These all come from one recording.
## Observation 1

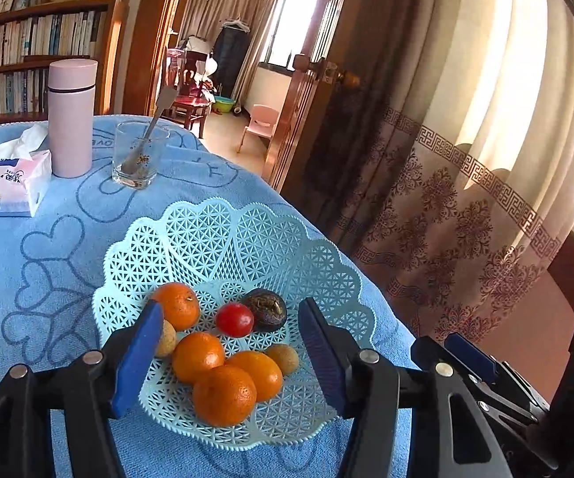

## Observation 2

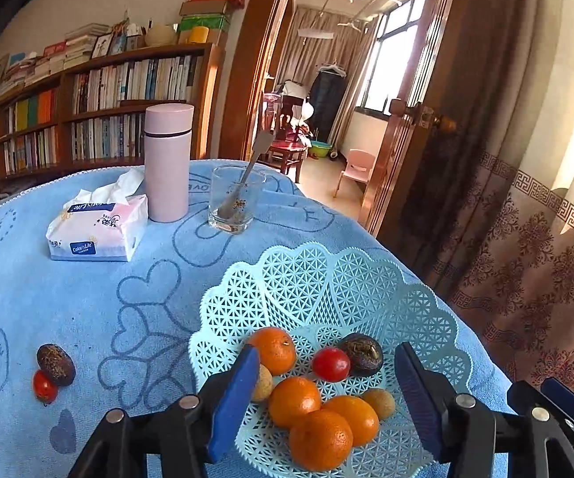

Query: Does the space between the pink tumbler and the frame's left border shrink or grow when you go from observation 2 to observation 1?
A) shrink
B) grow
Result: A)
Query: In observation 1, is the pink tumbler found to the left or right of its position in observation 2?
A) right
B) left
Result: B)
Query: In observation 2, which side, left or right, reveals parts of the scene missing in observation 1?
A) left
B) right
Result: A)
